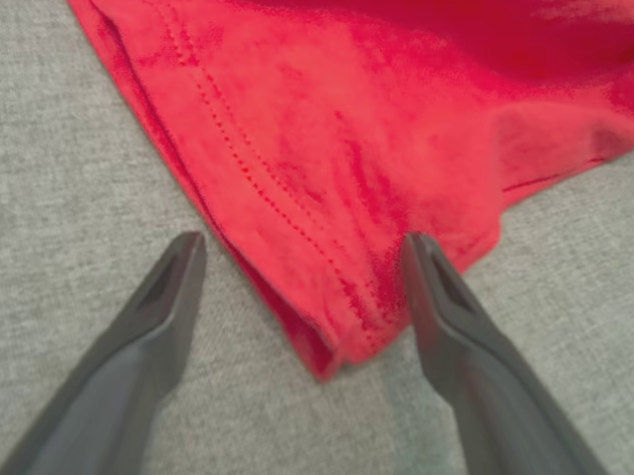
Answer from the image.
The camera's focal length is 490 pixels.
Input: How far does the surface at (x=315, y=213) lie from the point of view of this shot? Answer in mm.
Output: 109 millimeters
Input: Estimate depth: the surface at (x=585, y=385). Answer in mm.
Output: 121 millimeters
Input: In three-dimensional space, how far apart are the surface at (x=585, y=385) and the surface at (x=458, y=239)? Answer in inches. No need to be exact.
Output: 2 inches
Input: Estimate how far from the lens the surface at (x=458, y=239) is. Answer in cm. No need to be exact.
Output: 12 centimeters
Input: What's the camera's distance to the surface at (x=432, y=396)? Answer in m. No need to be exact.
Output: 0.10 meters
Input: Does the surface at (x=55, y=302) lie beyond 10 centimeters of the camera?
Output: no
